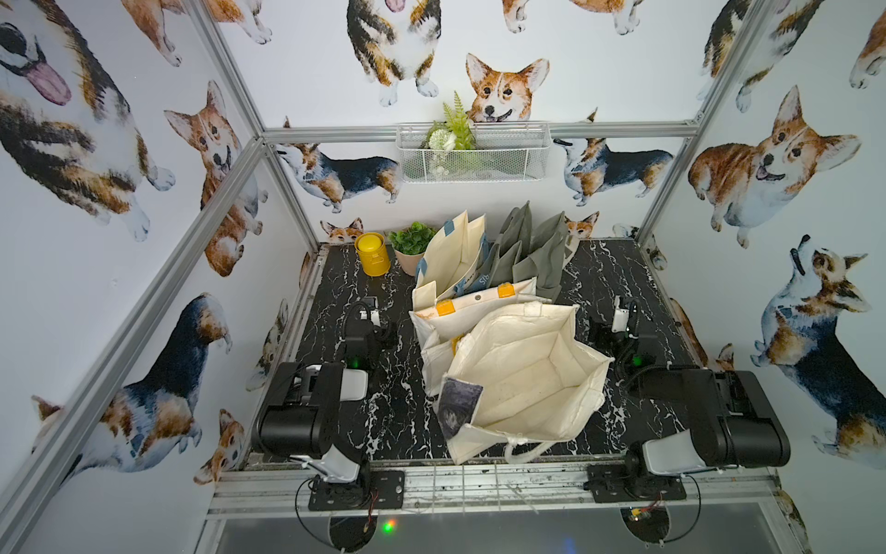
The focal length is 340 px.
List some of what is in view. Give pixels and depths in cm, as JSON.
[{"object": "cream canvas bag with photo", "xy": [524, 380], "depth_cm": 91.0}, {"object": "small potted green plant", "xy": [409, 243], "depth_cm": 104.6}, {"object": "white wire mesh basket", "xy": [439, 153], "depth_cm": 85.6}, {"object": "aluminium frame rail structure", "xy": [507, 489], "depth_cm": 76.5}, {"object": "yellow cylindrical canister", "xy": [371, 246], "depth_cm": 107.0}, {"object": "grey-green canvas bag", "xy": [541, 250], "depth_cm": 82.1}]
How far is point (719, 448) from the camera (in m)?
0.44
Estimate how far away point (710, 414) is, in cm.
46.4
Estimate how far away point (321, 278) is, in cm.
115.4
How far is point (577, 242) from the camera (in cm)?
124.5
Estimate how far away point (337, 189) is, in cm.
110.1
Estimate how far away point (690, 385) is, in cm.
50.2
